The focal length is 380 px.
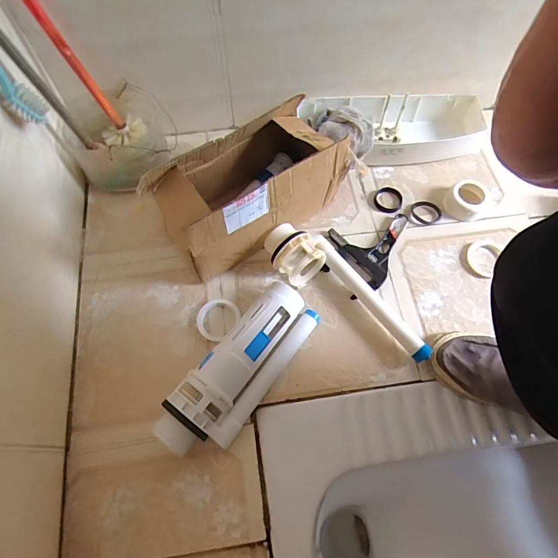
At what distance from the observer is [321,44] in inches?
27.40

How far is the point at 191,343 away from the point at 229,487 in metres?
0.220

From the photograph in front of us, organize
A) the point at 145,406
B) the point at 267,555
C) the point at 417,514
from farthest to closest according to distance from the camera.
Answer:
the point at 417,514 > the point at 145,406 > the point at 267,555

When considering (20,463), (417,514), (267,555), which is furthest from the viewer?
(417,514)

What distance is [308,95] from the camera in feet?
2.561

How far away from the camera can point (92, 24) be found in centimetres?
59.4

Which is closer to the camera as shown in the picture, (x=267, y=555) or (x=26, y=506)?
(x=26, y=506)

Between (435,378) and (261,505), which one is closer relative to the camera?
(261,505)

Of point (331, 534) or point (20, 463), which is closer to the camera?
point (20, 463)

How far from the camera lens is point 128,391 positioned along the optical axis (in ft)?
1.913

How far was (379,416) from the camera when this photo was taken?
1.920ft

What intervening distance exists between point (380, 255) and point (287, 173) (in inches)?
9.37

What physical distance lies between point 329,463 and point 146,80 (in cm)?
71.4

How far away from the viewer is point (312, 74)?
74.0cm

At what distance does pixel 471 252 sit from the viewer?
2.313 ft

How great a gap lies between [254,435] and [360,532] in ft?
1.042

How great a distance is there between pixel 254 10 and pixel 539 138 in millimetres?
512

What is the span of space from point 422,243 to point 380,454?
377 millimetres

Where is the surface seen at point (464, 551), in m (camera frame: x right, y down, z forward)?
(0.298, 0.438, 0.611)

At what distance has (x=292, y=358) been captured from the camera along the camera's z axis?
614mm

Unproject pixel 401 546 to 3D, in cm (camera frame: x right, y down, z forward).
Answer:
(20.4, 44.5, 63.2)

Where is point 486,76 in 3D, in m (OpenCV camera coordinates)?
(0.453, -0.443, 0.831)

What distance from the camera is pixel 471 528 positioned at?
617 millimetres
